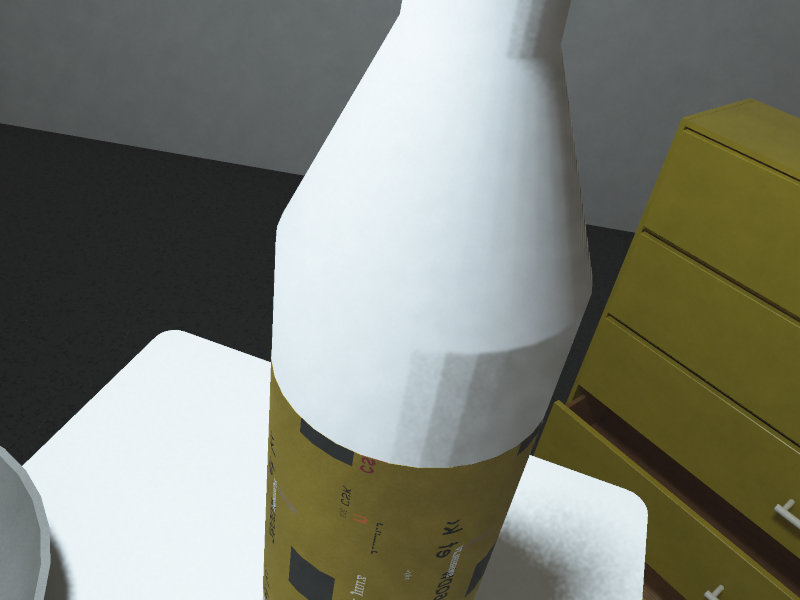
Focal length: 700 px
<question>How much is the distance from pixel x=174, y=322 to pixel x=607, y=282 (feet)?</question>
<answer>Straight-line distance, pixel x=174, y=322 to pixel x=607, y=282: 4.2 feet.</answer>
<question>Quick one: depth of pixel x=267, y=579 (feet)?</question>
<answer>Pixel x=267, y=579 appears at a camera distance of 0.8 feet.</answer>
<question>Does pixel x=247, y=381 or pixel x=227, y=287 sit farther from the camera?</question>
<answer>Of pixel x=247, y=381 and pixel x=227, y=287, the more remote from the camera is pixel x=227, y=287.</answer>
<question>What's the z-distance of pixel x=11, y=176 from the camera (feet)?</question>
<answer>The photo places pixel x=11, y=176 at a depth of 7.1 feet.</answer>
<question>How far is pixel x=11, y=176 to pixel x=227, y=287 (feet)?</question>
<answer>The segment joining pixel x=11, y=176 and pixel x=227, y=287 has a length of 2.9 feet.</answer>
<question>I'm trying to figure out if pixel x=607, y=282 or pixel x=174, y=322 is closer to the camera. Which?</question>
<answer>Between pixel x=607, y=282 and pixel x=174, y=322, the one closer to the camera is pixel x=174, y=322.</answer>
